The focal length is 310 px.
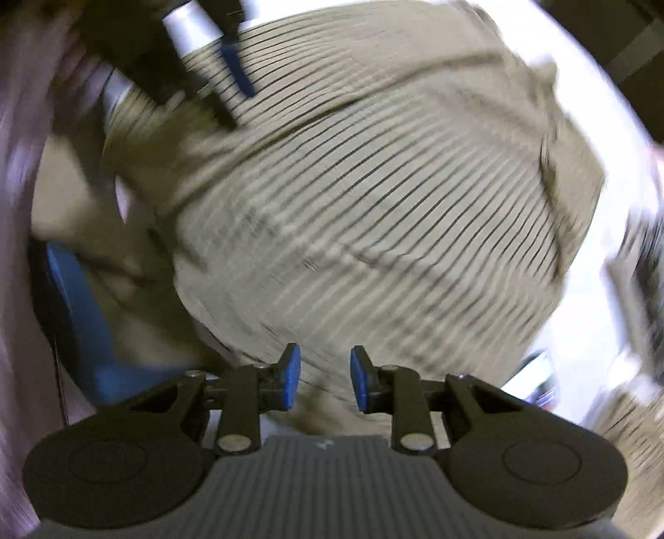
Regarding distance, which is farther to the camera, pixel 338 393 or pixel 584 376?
pixel 584 376

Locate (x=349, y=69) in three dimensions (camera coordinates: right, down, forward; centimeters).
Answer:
(1.5, -19.5, 24.0)

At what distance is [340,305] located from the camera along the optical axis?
20.1 cm

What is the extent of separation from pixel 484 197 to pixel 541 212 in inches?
3.27

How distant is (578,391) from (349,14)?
1.646 feet

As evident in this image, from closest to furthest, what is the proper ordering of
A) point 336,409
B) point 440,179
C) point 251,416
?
1. point 251,416
2. point 336,409
3. point 440,179

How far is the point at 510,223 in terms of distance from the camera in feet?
0.82

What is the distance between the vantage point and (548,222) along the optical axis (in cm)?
26.5

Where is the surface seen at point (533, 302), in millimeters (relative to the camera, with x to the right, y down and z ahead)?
(184, 21, 242)

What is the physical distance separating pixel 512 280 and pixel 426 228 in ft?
0.31

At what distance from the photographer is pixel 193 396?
0.226 feet

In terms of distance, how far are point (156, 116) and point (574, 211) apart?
16.86 inches

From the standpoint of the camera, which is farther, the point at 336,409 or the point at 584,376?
the point at 584,376

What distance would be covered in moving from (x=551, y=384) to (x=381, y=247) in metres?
0.22

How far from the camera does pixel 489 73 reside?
0.925 feet

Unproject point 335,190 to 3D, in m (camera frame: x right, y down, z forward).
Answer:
(0.001, -0.064, 0.216)

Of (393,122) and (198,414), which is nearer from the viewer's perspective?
(198,414)

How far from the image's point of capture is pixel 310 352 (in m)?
0.19

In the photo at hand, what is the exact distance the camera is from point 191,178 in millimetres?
198

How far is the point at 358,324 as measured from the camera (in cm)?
20.2

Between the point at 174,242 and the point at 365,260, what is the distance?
13.6cm

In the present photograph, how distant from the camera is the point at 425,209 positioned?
229 millimetres

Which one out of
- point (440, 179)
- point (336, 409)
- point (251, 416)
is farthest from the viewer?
point (440, 179)
